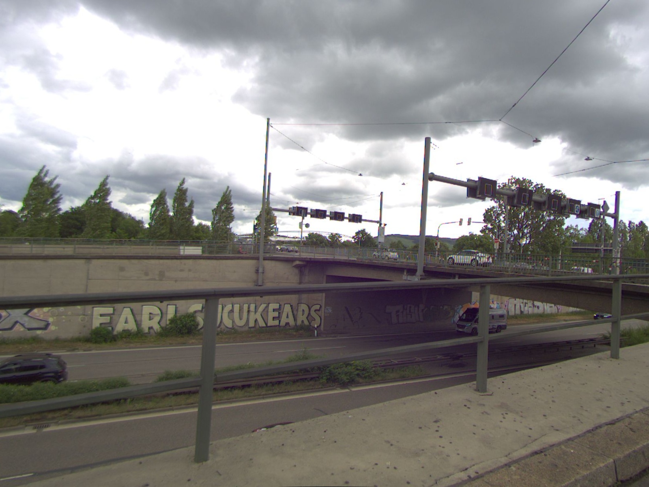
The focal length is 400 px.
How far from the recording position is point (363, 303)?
41.0 metres

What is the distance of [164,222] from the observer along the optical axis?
47.2m

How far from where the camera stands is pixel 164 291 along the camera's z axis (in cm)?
3162

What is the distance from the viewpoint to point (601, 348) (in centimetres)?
3399

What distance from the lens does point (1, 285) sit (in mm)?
26686

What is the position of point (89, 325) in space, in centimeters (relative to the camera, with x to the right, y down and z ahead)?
(-1703, 570, 2916)

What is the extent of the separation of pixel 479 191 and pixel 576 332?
26111 millimetres

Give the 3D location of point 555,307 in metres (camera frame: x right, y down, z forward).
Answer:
(36.40, 9.62, 62.18)

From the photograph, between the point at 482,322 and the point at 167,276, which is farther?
the point at 482,322

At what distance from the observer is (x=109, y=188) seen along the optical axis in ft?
129

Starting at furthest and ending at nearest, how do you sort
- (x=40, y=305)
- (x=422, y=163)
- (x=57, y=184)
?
1. (x=57, y=184)
2. (x=40, y=305)
3. (x=422, y=163)

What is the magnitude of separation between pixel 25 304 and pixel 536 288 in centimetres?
3190

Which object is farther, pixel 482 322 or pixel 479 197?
pixel 482 322

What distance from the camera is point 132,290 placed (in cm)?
3051

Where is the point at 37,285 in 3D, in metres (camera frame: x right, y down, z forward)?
(-19.66, 2.74, 27.62)

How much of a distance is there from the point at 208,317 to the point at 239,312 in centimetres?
270

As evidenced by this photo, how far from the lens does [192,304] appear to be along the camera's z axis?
3265cm

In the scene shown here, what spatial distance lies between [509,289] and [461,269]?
2643 millimetres

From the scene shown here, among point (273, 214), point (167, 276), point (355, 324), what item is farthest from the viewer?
point (273, 214)

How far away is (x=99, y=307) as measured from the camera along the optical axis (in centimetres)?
2948

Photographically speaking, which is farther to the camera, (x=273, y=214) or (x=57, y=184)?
(x=273, y=214)

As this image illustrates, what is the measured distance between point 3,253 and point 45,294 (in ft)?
11.7

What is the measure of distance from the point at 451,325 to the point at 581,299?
2643cm
